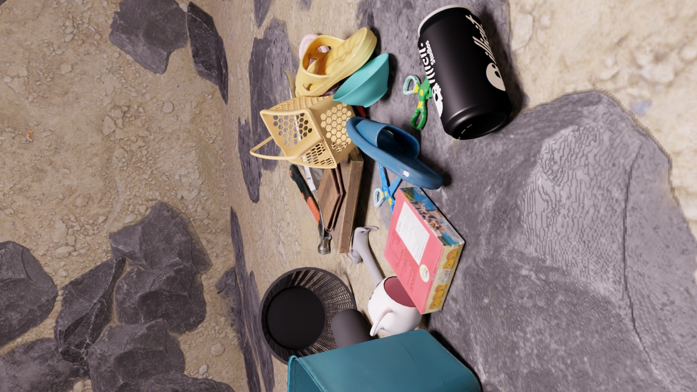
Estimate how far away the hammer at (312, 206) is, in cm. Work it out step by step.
Opposite edges: (295, 164), (328, 253)
Actual size across the view ≈ 25.3 cm
Size in pixels = √((328 - 295)² + (253 - 164)²) = 95 px
Focal length ≈ 500 px
Distance from the camera = focal length × actual size / size in pixels = 500 × 25.3 / 95 = 133.2 cm
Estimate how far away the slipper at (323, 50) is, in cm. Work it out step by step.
Opposite edges: (303, 36), (336, 87)
Actual size across the view ≈ 13.8 cm
Size in pixels = √((336 - 303)² + (87 - 36)²) = 61 px
Distance from the camera = focal length × actual size / size in pixels = 500 × 13.8 / 61 = 113.1 cm
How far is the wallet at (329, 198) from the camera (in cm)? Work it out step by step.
Opposite edges: (326, 168), (330, 231)
Actual size across the view ≈ 12.7 cm
Size in pixels = √((330 - 326)² + (231 - 168)²) = 63 px
Distance from the camera = focal length × actual size / size in pixels = 500 × 12.7 / 63 = 100.8 cm
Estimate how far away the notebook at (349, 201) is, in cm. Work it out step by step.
Opposite edges: (354, 147), (337, 252)
Actual size across the view ≈ 21.6 cm
Size in pixels = √((354 - 337)² + (252 - 147)²) = 106 px
Distance from the camera = focal length × actual size / size in pixels = 500 × 21.6 / 106 = 101.9 cm
